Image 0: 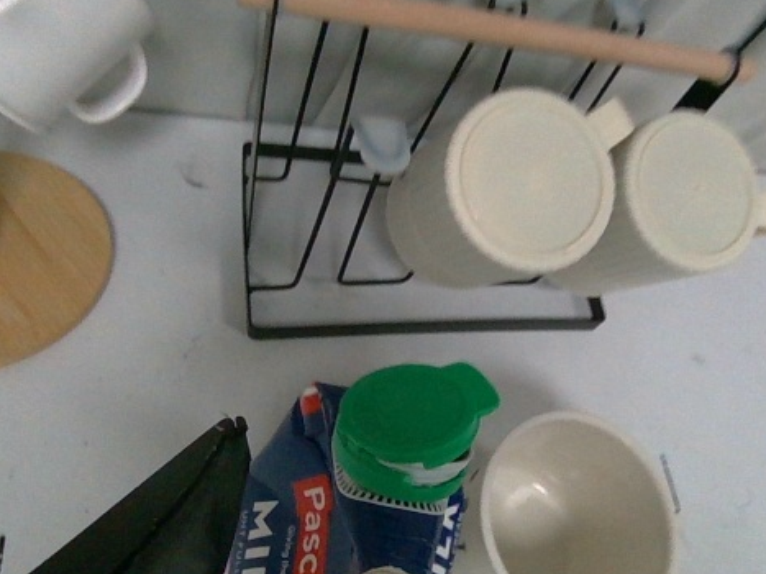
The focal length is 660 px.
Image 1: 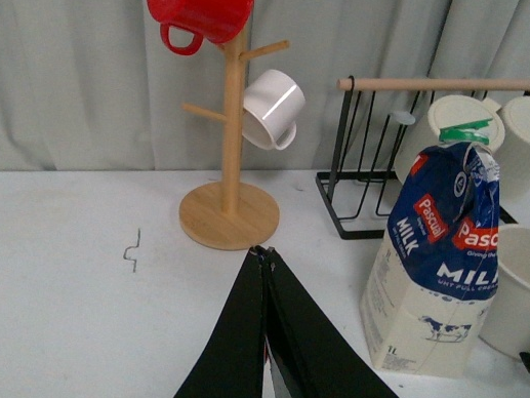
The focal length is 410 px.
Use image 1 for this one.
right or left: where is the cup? Right.
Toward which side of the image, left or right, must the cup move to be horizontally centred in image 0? Right.
